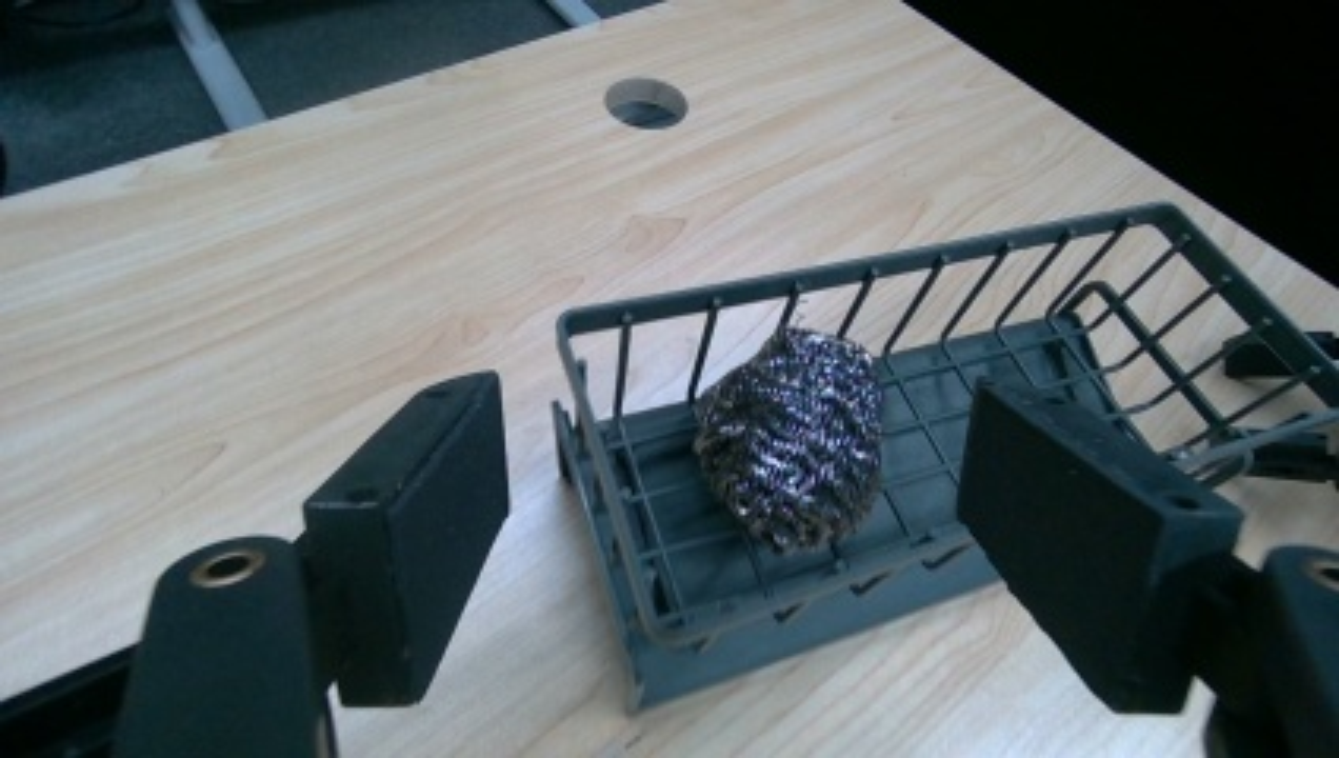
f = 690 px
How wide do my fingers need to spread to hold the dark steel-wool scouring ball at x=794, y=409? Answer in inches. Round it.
Around 2in, I'd say.
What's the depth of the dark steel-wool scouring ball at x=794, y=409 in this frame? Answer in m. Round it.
Maybe 0.18m.
